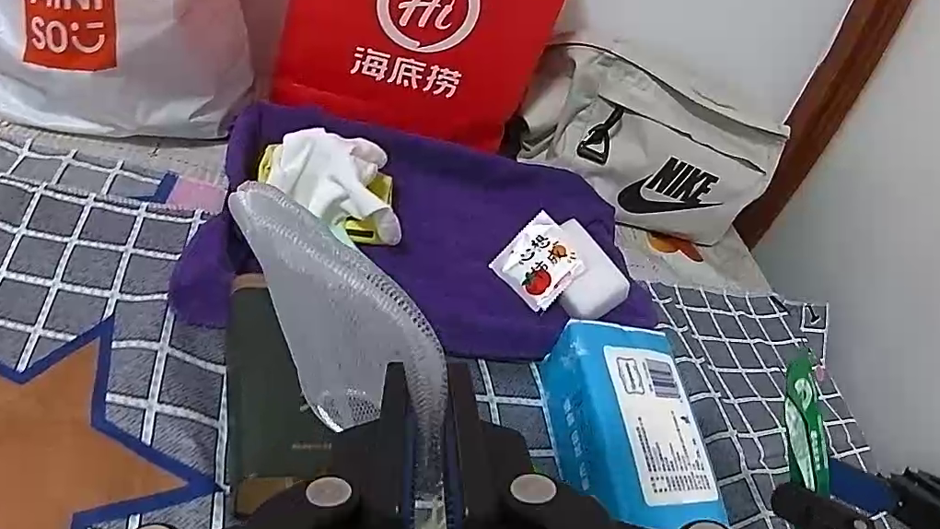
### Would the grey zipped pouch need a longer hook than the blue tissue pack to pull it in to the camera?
yes

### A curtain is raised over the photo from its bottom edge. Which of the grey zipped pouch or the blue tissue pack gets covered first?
the blue tissue pack

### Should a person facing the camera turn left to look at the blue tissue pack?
yes

